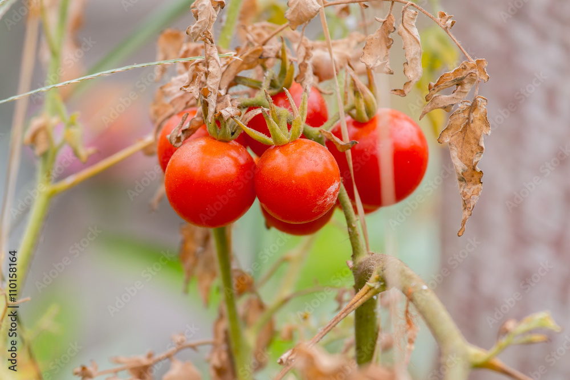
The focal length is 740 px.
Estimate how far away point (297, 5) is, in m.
0.219
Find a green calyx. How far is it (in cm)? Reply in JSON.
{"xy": [278, 121], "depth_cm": 21.5}
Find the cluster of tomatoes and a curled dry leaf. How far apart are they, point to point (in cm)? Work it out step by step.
Cluster of tomatoes: at (287, 170), depth ~ 20.9 cm
Curled dry leaf: at (467, 150), depth ~ 21.7 cm
Gap in the image plane ~ 5.3 cm
Depth gap = 21.7 - 20.9 = 0.8 cm
Straight-line distance = sqrt(gap in the image plane**2 + depth gap**2) = sqrt(5.3**2 + 0.8**2) = 5.4 cm
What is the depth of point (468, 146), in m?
0.217
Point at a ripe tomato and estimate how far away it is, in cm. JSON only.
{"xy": [370, 156], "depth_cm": 23.7}
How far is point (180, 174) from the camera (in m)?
0.217
